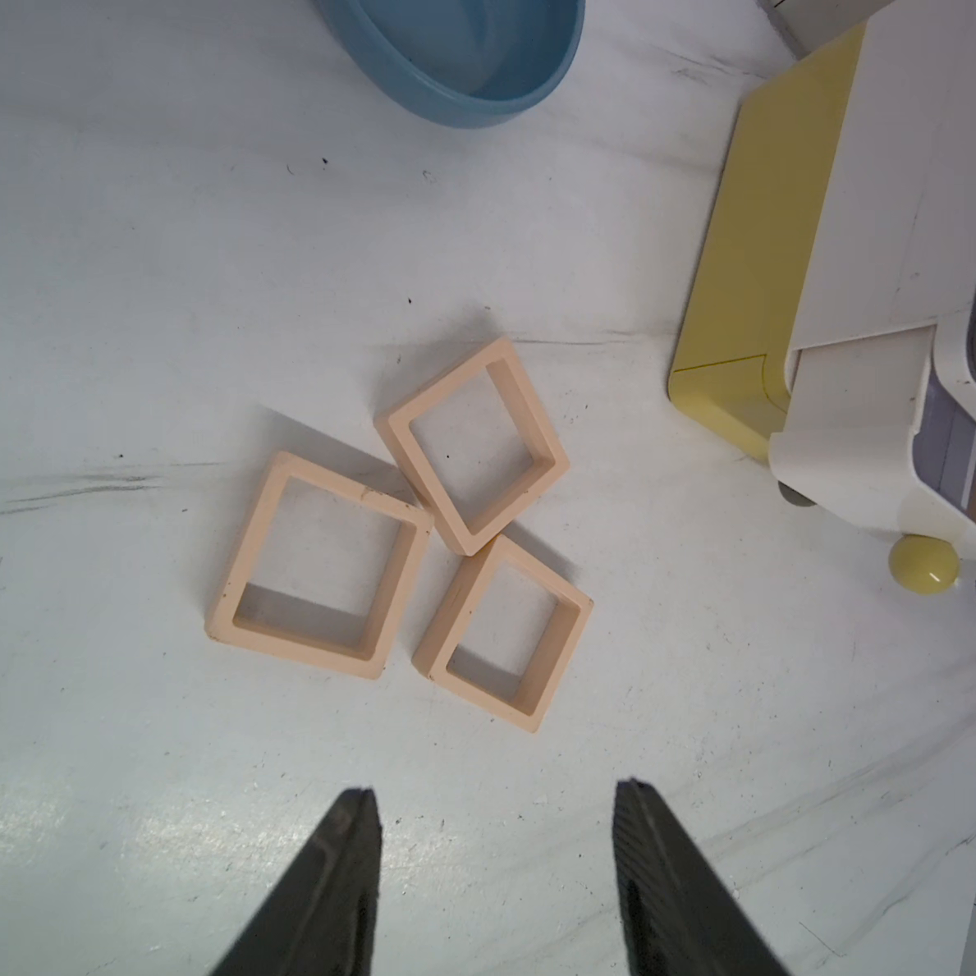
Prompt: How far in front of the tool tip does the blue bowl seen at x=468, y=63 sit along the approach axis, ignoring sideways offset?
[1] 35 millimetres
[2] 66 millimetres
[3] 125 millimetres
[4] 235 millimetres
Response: 4

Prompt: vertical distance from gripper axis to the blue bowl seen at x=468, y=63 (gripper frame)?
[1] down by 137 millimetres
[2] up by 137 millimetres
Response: 2

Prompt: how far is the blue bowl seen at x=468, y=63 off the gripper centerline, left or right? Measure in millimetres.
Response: Left by 4 millimetres.

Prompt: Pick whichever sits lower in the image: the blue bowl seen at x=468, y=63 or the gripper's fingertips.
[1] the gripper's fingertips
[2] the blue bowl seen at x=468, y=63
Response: 1

